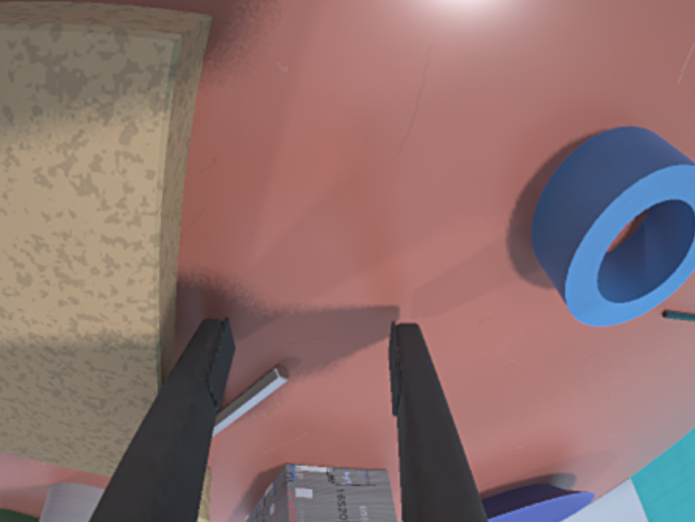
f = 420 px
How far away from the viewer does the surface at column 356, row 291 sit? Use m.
~0.106 m.
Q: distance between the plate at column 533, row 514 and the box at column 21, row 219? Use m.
~0.378 m.
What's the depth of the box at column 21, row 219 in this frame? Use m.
~0.055 m.
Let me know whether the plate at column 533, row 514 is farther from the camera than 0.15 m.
Yes.
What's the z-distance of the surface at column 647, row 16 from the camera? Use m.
~0.065 m.
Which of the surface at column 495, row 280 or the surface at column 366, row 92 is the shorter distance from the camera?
The surface at column 366, row 92.
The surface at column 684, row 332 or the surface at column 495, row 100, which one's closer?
The surface at column 495, row 100.
